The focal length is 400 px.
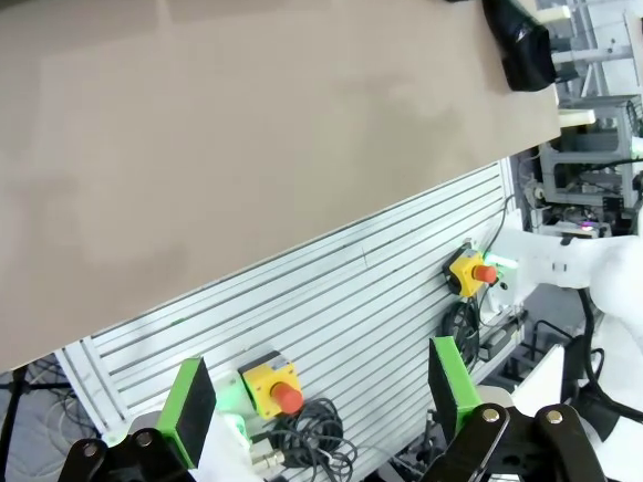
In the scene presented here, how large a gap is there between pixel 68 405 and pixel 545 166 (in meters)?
2.813

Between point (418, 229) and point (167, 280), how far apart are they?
0.539m

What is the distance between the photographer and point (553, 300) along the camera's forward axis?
2910mm

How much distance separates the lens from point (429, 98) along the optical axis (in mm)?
583

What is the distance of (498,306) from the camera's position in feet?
3.071

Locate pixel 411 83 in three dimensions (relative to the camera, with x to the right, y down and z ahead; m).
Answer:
(0.134, -0.235, 0.559)

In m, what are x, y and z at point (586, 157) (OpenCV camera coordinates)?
(1.608, -0.509, 2.041)

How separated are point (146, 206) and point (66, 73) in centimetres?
16.1

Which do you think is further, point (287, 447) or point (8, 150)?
point (287, 447)

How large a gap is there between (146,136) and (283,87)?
0.558ft

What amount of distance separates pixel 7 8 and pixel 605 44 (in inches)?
156.11

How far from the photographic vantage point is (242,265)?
0.446 meters

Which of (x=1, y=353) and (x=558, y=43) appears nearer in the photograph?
(x=1, y=353)

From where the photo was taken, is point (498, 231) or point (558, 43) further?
point (558, 43)

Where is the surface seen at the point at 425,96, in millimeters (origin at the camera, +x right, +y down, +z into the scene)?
(160, -222, 579)

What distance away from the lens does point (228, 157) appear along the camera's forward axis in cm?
42.1

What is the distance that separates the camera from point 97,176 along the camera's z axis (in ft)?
1.137

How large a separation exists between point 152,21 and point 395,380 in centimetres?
78.9

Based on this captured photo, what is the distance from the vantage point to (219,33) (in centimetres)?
39.4

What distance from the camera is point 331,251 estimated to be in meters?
0.686

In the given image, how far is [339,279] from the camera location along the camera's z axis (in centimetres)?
70.1

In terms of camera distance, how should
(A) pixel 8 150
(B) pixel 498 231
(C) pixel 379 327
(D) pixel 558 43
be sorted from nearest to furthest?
(A) pixel 8 150 < (C) pixel 379 327 < (B) pixel 498 231 < (D) pixel 558 43

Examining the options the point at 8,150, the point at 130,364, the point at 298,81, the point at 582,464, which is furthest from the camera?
the point at 130,364
